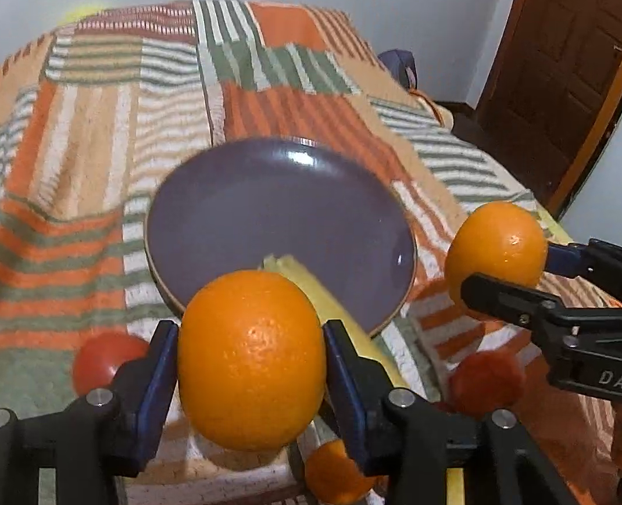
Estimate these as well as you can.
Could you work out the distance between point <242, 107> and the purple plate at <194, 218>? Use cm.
17.3 cm
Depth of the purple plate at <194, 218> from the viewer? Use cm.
24.0 cm
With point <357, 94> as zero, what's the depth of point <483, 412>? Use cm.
-27.9 cm
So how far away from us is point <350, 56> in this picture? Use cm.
52.3 cm
